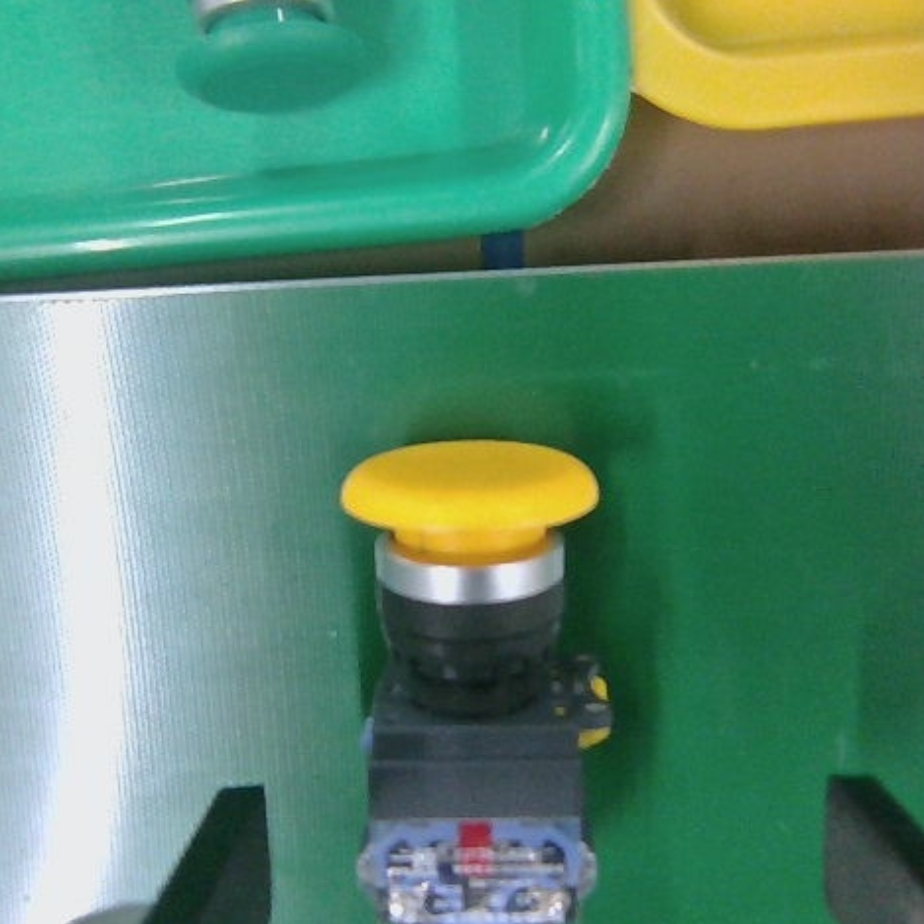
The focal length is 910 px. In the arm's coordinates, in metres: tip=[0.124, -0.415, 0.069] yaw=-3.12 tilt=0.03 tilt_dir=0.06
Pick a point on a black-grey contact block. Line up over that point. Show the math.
Black-grey contact block: at (473, 769)
Where the gripper would land: (542, 807)
Error right in the picture ≈ -0.011 m
Error up in the picture ≈ 0.014 m
Picture right, in the arm's axes = (cos(yaw), sin(yaw)) = (cos(-3.12), sin(-3.12)) = (-1.000, -0.022)
Picture up, in the arm's axes = (-sin(yaw), cos(yaw)) = (0.022, -1.000)
Move = error right * picture right + error up * picture up = -0.011 * (-1.000, -0.022) + 0.014 * (0.022, -1.000) = (0.011, -0.014) m
New position = tip + move = (0.124, -0.415) + (0.011, -0.014) = (0.135, -0.429) m
Length of the move = sqrt(0.011^2 + (-0.014)^2) = 0.018 m
Already lined up (within 0.02 m)? 0.018 < 0.02, so yes
